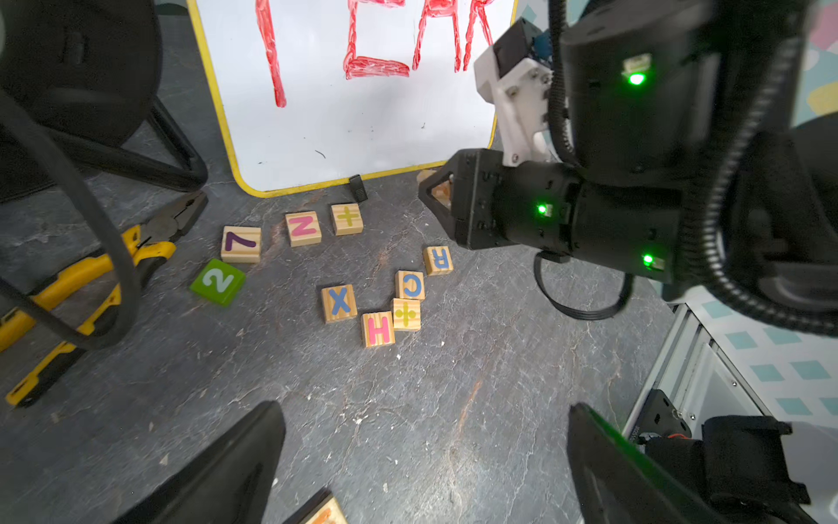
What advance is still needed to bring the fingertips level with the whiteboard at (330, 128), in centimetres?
25.2
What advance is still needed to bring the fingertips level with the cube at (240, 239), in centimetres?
18.3
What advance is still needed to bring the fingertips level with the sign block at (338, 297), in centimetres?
17.3
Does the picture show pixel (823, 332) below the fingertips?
no
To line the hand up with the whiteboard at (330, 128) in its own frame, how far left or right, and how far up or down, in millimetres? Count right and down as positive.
[-93, -62]
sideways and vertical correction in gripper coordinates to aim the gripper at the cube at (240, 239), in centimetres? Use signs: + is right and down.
[-16.8, 2.1]
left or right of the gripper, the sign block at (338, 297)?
left
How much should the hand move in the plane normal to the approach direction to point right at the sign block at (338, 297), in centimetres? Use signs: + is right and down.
[-8.1, 7.4]
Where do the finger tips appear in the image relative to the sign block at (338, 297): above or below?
below
